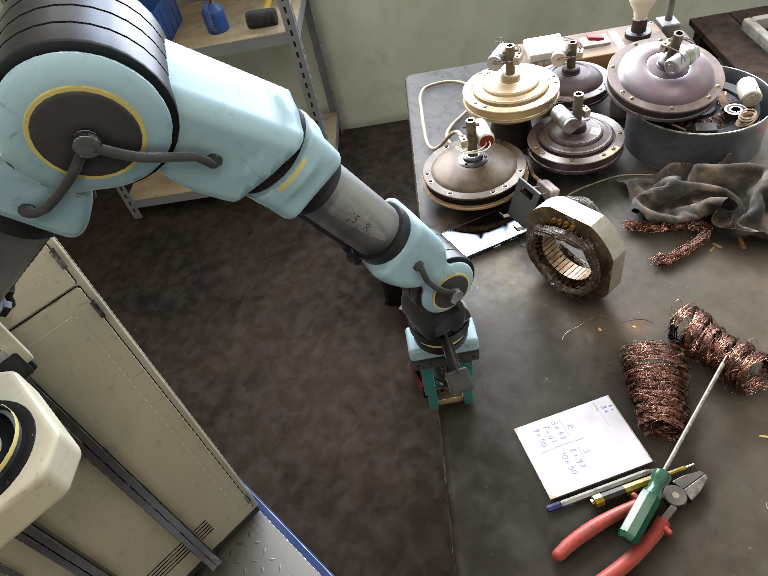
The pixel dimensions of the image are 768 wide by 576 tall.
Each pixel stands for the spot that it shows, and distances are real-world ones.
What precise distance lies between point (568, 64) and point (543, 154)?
0.846 ft

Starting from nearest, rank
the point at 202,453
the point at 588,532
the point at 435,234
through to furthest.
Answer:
the point at 435,234 → the point at 588,532 → the point at 202,453

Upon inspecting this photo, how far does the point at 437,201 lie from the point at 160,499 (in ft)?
2.463

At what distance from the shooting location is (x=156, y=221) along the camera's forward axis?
2.503m

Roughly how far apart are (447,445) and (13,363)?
0.551m

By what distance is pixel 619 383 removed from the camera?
0.783 m

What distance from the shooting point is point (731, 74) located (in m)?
1.094

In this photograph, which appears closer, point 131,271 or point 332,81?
point 131,271

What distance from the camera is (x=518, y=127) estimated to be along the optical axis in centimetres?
113.8

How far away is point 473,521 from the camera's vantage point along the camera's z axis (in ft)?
2.271

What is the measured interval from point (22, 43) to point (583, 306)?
2.516ft

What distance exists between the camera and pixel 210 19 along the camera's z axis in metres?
1.985

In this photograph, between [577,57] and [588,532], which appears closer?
[588,532]

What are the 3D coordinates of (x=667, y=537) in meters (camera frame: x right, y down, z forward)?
(0.308, 0.271, 0.641)

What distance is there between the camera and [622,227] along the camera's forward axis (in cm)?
97.7

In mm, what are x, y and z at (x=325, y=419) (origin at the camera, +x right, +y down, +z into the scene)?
(-168, 379, 1700)

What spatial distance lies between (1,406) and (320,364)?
1.205m

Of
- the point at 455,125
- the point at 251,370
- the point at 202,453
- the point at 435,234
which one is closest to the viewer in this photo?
the point at 435,234

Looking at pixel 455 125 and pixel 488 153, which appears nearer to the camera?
pixel 488 153

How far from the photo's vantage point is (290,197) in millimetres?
432

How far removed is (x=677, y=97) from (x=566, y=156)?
7.81 inches

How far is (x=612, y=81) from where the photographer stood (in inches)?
40.94

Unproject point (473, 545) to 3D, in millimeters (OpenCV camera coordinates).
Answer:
(102, 294, 674)
